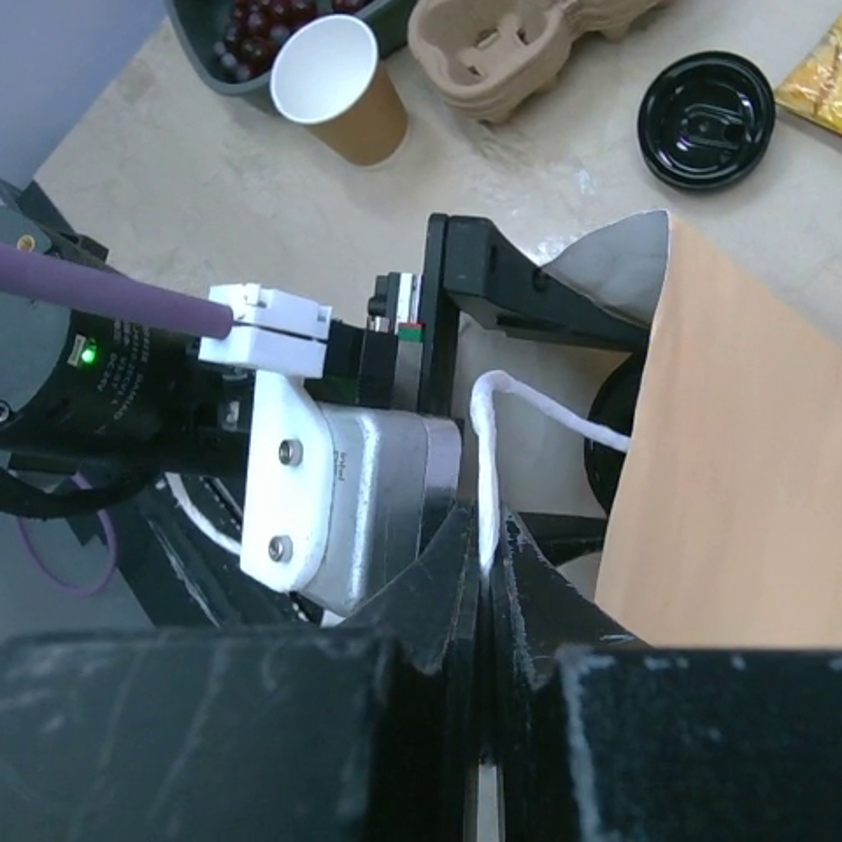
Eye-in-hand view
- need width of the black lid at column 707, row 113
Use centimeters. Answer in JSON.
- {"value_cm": 8.7}
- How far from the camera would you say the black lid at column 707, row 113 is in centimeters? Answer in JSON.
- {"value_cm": 47.5}
